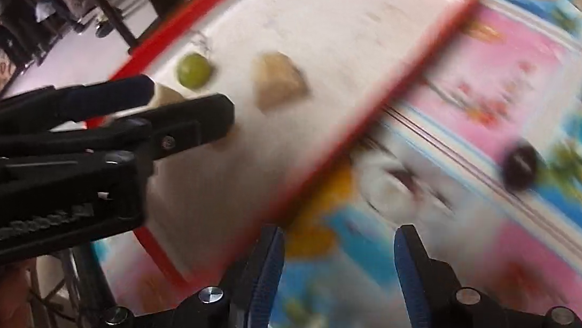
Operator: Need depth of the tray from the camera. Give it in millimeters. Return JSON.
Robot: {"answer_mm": 249}
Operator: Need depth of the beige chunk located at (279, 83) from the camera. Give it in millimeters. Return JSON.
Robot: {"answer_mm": 195}
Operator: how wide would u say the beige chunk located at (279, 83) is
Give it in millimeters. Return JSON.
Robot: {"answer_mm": 29}
